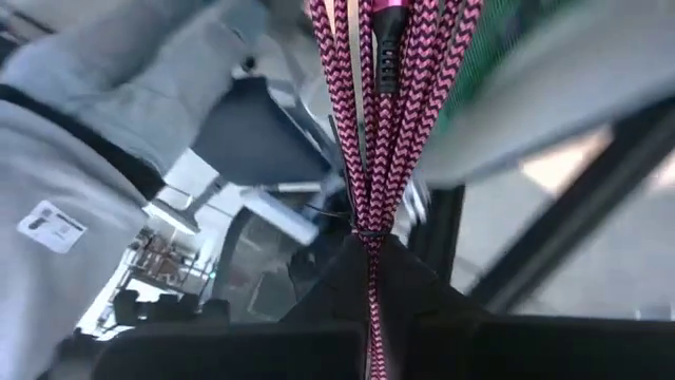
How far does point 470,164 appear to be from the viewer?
25.7 cm

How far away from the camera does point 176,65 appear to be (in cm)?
78.2

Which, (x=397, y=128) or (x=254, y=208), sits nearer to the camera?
(x=397, y=128)

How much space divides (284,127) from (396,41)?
0.898 meters

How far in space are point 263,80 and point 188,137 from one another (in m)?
0.256

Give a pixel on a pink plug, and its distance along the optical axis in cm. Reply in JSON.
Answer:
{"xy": [385, 31], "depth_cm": 8.3}

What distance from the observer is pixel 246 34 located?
94.3 centimetres

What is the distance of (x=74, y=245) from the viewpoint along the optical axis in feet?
2.194

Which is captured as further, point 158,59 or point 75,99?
point 158,59

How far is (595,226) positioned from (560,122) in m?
0.062

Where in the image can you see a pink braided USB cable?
(369, 126)

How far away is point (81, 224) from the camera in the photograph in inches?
26.33

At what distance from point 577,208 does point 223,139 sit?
3.483 ft

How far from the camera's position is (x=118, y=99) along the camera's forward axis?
70.2 centimetres

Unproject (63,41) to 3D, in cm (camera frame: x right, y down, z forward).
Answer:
(-54.1, -30.2, 67.6)

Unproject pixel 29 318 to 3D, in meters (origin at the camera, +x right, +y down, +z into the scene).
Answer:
(-0.561, 0.231, 0.622)

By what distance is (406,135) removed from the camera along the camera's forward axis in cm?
8.8

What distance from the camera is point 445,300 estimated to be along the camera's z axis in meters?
0.065

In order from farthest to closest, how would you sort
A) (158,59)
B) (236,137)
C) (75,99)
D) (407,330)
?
(236,137), (158,59), (75,99), (407,330)
